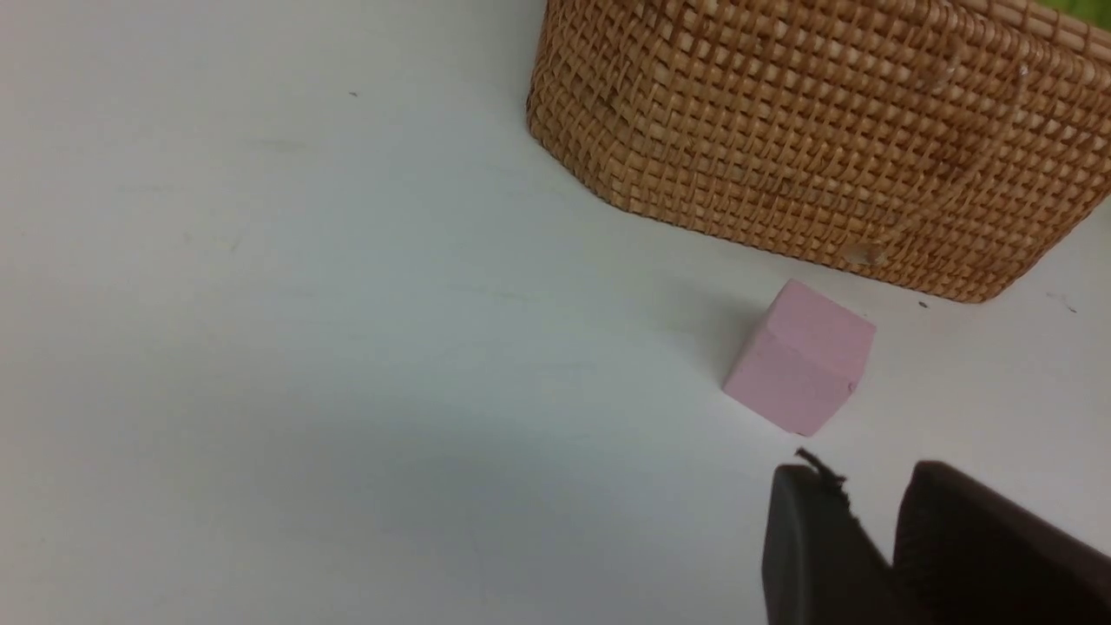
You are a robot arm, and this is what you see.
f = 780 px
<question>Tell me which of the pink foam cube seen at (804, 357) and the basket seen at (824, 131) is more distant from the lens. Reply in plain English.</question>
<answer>Given the pink foam cube seen at (804, 357) and the basket seen at (824, 131), the farther one from the lens is the basket.</answer>
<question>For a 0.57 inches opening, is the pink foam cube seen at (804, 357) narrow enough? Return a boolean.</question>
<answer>false</answer>
